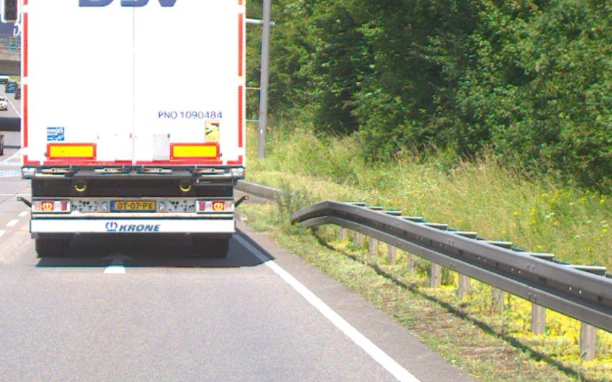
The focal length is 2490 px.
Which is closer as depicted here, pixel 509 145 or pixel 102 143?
pixel 102 143

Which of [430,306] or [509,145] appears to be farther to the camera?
[509,145]

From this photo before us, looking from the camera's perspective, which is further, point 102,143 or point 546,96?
point 546,96

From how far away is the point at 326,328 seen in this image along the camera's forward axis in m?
19.9

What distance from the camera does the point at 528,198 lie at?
124 ft

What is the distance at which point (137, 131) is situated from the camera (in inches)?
1112

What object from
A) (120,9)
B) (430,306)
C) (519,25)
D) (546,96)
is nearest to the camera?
(430,306)

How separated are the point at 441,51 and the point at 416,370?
38.2 meters

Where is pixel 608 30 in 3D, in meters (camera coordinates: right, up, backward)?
(4.44, 2.35, -36.74)

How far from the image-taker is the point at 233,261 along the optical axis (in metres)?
30.2

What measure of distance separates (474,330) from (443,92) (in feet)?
120

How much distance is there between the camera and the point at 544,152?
139ft

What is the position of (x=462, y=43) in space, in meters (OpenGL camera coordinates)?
(3.08, 2.90, -49.22)

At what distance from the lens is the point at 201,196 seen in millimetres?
29922

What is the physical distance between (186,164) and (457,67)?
3201cm

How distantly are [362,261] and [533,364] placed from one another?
12812 mm

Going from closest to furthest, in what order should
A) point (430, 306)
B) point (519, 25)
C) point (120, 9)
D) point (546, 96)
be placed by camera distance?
point (430, 306) < point (120, 9) < point (546, 96) < point (519, 25)

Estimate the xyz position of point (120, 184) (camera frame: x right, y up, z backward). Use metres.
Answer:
(-2.34, 0.08, -31.39)

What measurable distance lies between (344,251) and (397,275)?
5.34 m

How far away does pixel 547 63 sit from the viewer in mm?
42122

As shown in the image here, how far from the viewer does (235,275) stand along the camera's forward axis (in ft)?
88.9

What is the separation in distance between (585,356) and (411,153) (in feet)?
132

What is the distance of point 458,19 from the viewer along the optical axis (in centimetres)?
5670
